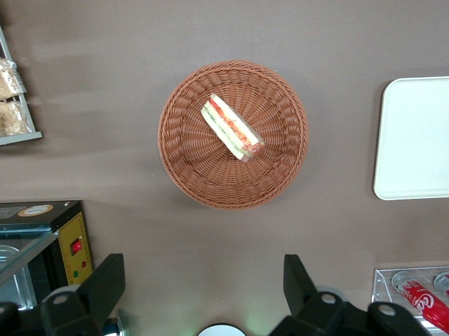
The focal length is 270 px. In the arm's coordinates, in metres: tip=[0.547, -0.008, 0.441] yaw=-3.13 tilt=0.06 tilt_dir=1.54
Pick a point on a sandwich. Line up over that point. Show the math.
Sandwich: at (231, 128)
Where the gripper would land: (219, 150)
Offset right in the picture: about 0.024 m
Offset up in the picture: about 0.054 m
Picture right, in the arm's axes = (cos(yaw), sin(yaw)) = (cos(-3.13), sin(-3.13)) = (-1.000, -0.012)
Picture up, in the arm's axes = (-sin(yaw), cos(yaw)) = (0.012, -1.000)
Move = offset right * picture right + offset up * picture up = 0.024 * (-1.000, -0.012) + 0.054 * (0.012, -1.000) = (-0.023, -0.054) m
New position = tip + move = (0.547, -0.008) + (-0.023, -0.054) = (0.524, -0.062) m
Distance to move = sqrt((-0.023)^2 + (-0.054)^2) = 0.059 m
Lined up before moving (within 0.02 m)? 0.059 >= 0.02, so no
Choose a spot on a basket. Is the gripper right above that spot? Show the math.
Basket: at (189, 175)
Where the gripper would land: (219, 150)
Offset right in the picture: about -0.065 m
Offset up in the picture: about -0.049 m
Picture right, in the arm's axes = (cos(yaw), sin(yaw)) = (cos(-3.13), sin(-3.13)) = (-1.000, -0.012)
Picture up, in the arm's axes = (-sin(yaw), cos(yaw)) = (0.012, -1.000)
Move = offset right * picture right + offset up * picture up = -0.065 * (-1.000, -0.012) + (-0.049) * (0.012, -1.000) = (0.064, 0.050) m
New position = tip + move = (0.547, -0.008) + (0.064, 0.050) = (0.611, 0.042) m
Distance to move = sqrt(0.064^2 + 0.050^2) = 0.081 m
Lined up (within 0.02 m)? 0.081 >= 0.02, so no
